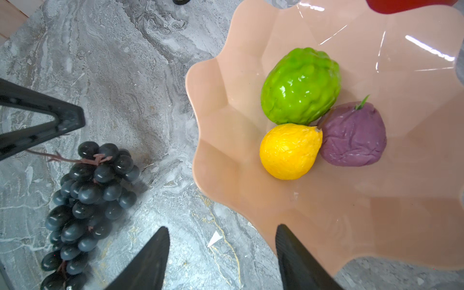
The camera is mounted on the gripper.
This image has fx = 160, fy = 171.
Distance check: which is closer to the gripper's fingertips, the salmon-pink fruit bowl at (226, 126) or the purple fruit at (354, 135)?
The salmon-pink fruit bowl.
Against the salmon-pink fruit bowl at (226, 126), is the bumpy lime-green fruit at (301, 85) positioned right or left in this shot?
Right.
Toward the yellow fruit at (289, 150), how far does the bumpy lime-green fruit at (301, 85) need to go in each camera direction: left/right, up/down, forward/back?
Left by 0.008 meters, down by 0.052 meters, forward by 0.005 meters.
